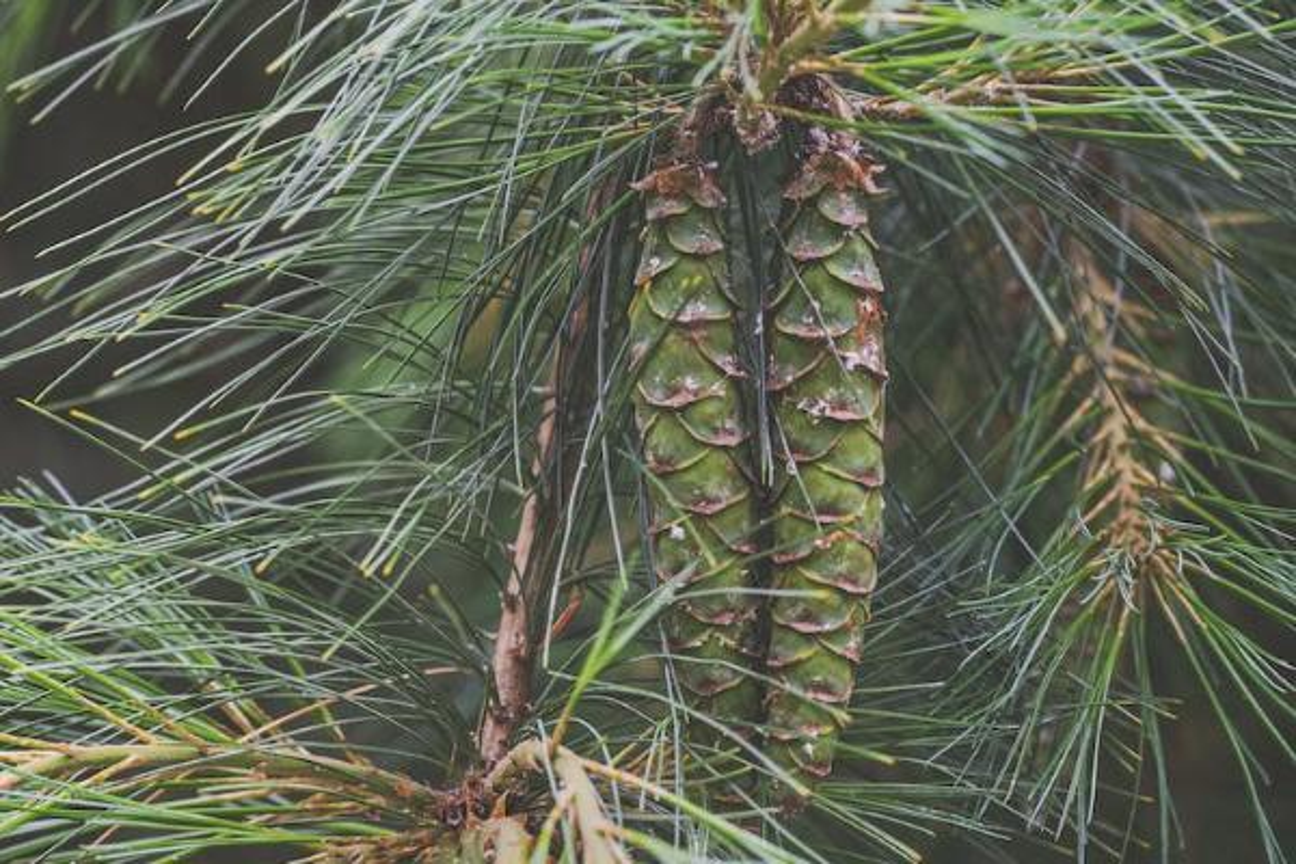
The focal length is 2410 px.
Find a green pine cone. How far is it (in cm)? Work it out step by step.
Location: (826, 456)
Edge pixels: (813, 780), (839, 139)
Span in pixels = √((839 − 813)² + (780 − 139)²) = 642 px
Real span ≈ 14.1 cm
Depth = focal length × real span ÷ span in pixels = 2410 × 14.1 ÷ 642 = 52.9 cm
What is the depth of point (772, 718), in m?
0.53
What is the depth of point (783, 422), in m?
0.53
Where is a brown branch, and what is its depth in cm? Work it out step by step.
Location: (534, 532)
Edge pixels: (487, 765), (608, 182)
Span in pixels = √((608 − 487)² + (765 − 182)²) = 595 px
Real span ≈ 14.8 cm
Depth = focal length × real span ÷ span in pixels = 2410 × 14.8 ÷ 595 = 59.9 cm
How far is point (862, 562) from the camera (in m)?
0.53
